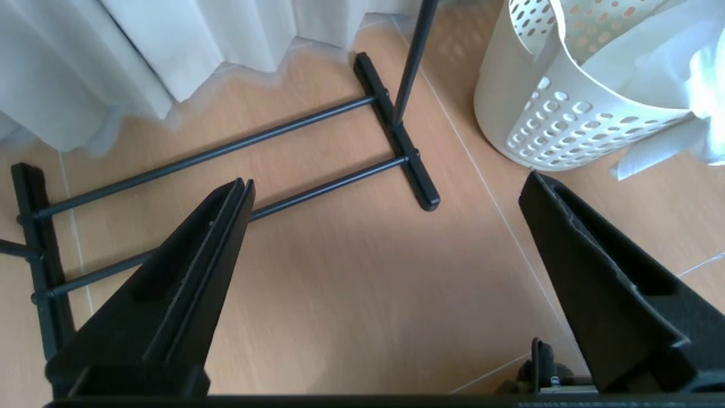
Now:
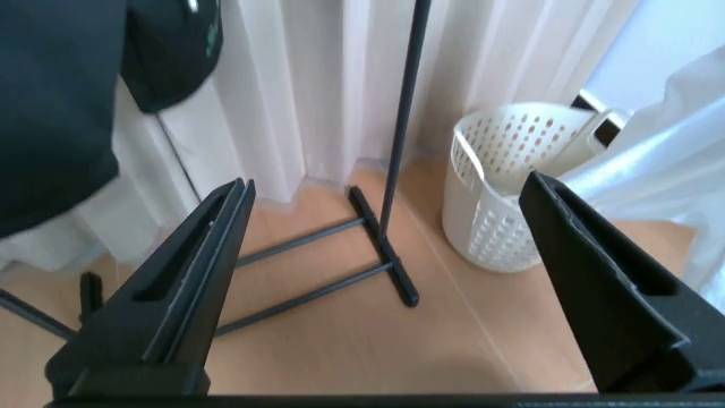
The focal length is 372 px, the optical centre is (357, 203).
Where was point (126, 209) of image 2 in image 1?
[43, 77]
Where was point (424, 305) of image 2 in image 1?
[444, 209]
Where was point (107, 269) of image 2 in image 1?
[47, 158]
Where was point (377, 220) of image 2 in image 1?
[391, 100]
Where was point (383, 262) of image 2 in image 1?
[397, 155]
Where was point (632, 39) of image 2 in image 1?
out of view
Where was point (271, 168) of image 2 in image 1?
[245, 20]
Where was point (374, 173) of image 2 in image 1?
[387, 33]
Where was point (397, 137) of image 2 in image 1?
out of view
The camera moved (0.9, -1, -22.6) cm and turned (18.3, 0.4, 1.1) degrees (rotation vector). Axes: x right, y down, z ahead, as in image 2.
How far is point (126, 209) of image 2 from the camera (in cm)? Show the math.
Same point in image 1: (43, 77)
Lens distortion: small
With the camera's turn undone = (43, 77) rotated by (-18.3, -0.4, -1.1) degrees = (54, 206)
Shift in x = 54 - 126 = -72 px
Pixels from centre = 54 - 357 = -303 px
Depth = (focal length × move right - pixels from centre × move ahead) / shift = (372 × 0.9 - (-303) × (-22.6)) / (-72) = (334.8 - 6847.8) / (-72) = -6513 / (-72) = 90.5 cm
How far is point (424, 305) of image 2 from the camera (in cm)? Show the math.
Same point in image 1: (444, 209)
Lens distortion: small
With the camera's turn undone = (444, 209) rotated by (-18.3, -0.4, -1.1) degrees = (448, 331)
Shift in y = 331 - 305 = 26 px
Pixels from centre = 331 - 203 = 128 px
Depth = (focal length × move down - pixels from centre × move ahead) / shift = (372 × (-1) - 128 × (-22.6)) / 26 = (-372 - (-2892.8)) / 26 = 2520.8 / 26 = 97.0 cm
